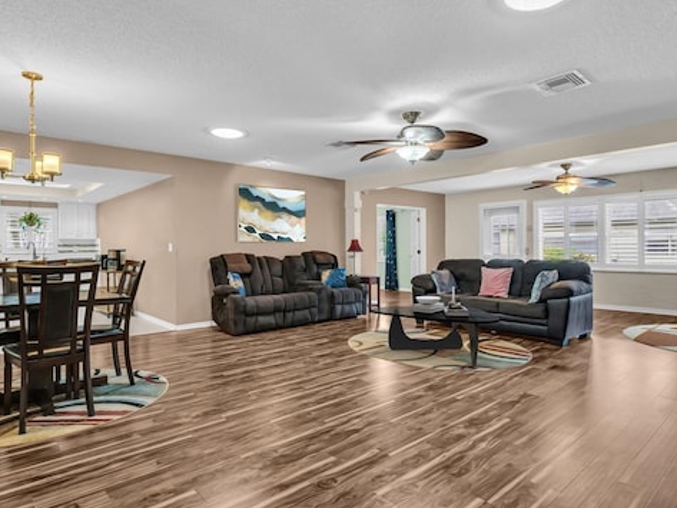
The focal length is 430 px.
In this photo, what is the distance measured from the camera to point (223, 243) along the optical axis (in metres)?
6.79

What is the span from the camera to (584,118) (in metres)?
4.36

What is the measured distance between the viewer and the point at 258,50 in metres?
2.96

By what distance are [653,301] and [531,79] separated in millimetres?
5920

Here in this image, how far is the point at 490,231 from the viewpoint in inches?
383

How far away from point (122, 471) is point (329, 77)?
9.66ft

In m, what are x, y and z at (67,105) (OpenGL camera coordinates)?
(-2.49, 1.37, -4.09)

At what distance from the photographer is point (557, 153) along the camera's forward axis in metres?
5.23

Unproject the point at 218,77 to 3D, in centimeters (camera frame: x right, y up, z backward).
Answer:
(-94, 138, -343)

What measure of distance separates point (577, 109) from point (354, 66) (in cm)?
238

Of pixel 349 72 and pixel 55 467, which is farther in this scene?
pixel 349 72

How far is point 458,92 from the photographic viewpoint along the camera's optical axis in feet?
12.0

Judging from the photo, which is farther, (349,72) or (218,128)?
(218,128)

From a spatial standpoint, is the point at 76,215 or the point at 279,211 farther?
the point at 76,215

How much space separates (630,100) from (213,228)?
215 inches

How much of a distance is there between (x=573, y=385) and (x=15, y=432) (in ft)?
13.2

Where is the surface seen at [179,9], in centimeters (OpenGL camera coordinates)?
(-88, 137, -246)

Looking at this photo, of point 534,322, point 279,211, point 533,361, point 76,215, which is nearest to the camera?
point 533,361

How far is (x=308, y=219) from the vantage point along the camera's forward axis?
25.4 ft

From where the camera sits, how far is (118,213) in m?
8.65

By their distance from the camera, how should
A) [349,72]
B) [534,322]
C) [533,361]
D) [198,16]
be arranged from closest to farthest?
[198,16], [349,72], [533,361], [534,322]

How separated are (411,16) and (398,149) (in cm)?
163

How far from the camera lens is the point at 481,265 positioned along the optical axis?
20.8 ft
